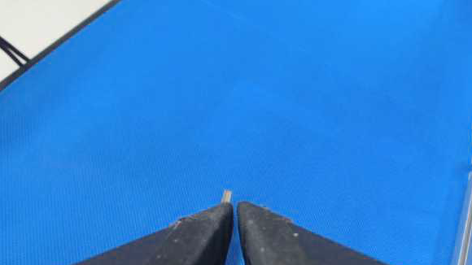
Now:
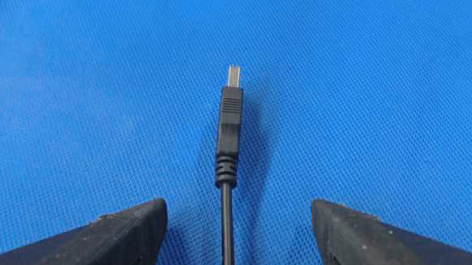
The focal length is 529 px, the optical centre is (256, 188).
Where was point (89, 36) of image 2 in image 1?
[125, 144]
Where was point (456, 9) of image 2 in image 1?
[389, 186]
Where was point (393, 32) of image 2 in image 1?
[342, 193]
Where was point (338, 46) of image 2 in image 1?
[302, 194]
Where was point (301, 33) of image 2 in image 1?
[278, 179]
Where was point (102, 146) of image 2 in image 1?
[120, 230]
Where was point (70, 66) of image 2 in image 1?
[107, 163]
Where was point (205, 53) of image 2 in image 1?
[207, 177]
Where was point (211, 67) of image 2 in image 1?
[210, 189]
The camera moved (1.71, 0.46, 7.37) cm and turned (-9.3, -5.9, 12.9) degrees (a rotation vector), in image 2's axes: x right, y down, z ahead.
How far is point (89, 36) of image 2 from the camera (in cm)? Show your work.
Match in image 1: (125, 144)
Lens distortion: small
Corrected for the turn = (125, 144) rotated by (9.3, 5.9, -12.9) degrees = (163, 83)
Parallax in x = 163 - 89 = 74 px
Pixels from centre = 163 - 256 = -93 px
Depth = (focal length * move right - pixels from centre * move ahead) / parallax = (529 * 1.71 - (-93) * 7.37) / 74 = (904.59 - (-685.41)) / 74 = 1590 / 74 = 21.5 cm
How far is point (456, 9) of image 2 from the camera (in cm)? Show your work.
Match in image 1: (389, 186)
Lens distortion: small
Corrected for the turn = (389, 186) rotated by (9.3, 5.9, -12.9) degrees = (437, 61)
Parallax in y = 61 - 9 = 52 px
Pixels from centre = 61 - 188 = -127 px
Depth = (focal length * move down - pixels from centre * move ahead) / parallax = (529 * 0.46 - (-127) * 7.37) / 52 = (243.34 - (-935.99)) / 52 = 1179.33 / 52 = 22.7 cm
